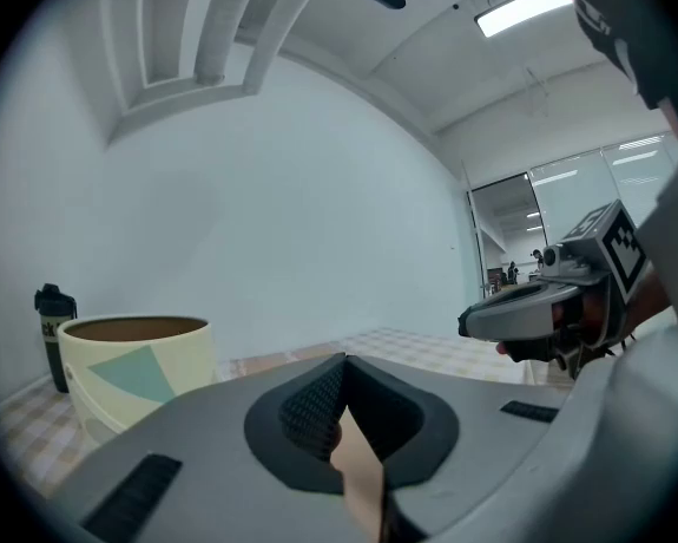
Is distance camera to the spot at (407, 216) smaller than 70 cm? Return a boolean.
False

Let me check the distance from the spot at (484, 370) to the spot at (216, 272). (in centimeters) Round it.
About 79 cm.

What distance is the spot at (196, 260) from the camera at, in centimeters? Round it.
I'd say 47 cm.

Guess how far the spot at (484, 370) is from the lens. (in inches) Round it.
The camera is 13 in from the spot at (484, 370).

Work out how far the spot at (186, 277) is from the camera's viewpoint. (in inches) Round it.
It's about 18 in away.

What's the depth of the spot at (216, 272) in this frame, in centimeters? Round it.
I'd say 50 cm.

